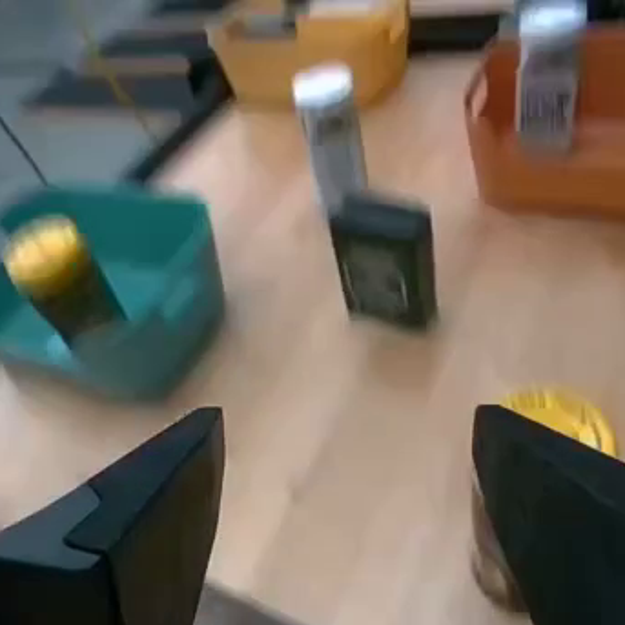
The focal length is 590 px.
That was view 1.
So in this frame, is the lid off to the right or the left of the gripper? Right
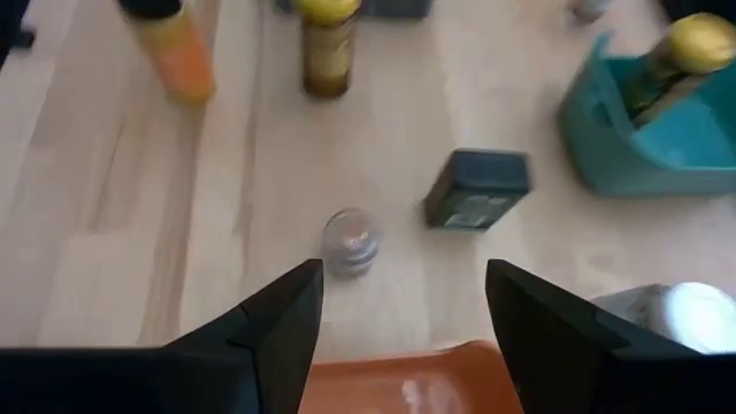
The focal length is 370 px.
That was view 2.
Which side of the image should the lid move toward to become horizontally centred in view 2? Left
